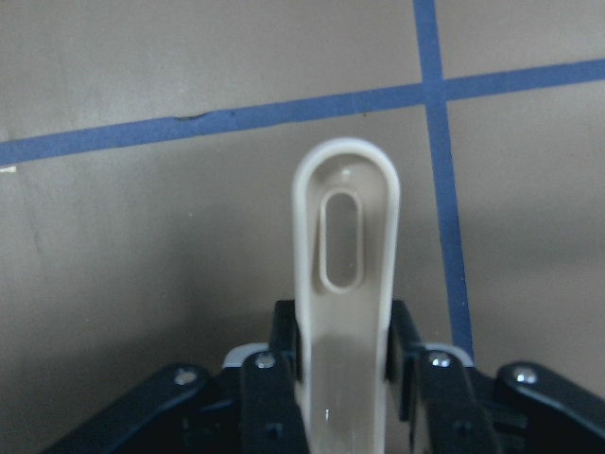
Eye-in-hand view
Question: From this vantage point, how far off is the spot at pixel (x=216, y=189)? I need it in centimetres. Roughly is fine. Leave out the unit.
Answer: 20

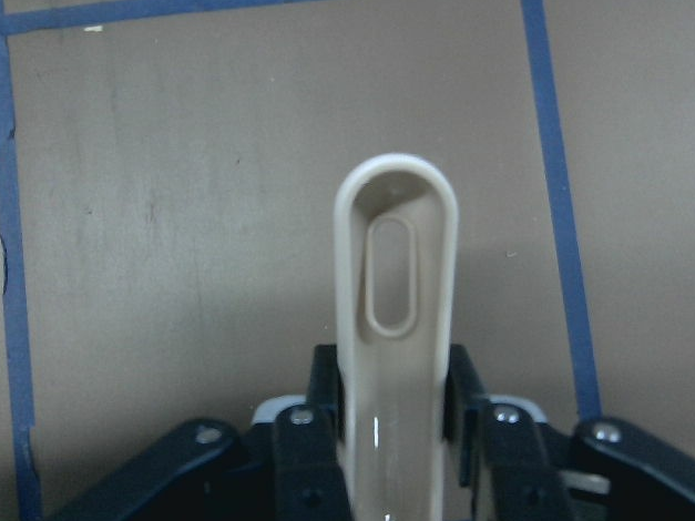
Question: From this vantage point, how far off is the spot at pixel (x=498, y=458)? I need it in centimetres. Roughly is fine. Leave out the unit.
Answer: 9

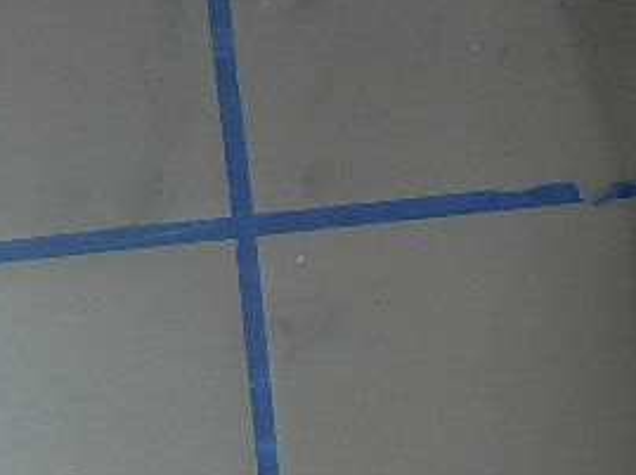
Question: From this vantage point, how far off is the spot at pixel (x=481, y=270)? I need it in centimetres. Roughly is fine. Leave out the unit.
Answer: 51

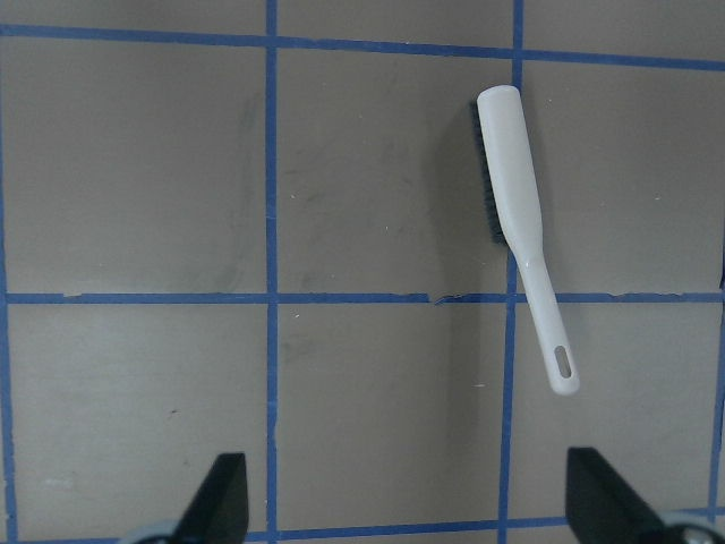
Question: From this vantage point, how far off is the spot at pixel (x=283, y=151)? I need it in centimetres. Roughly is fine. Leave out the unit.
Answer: 50

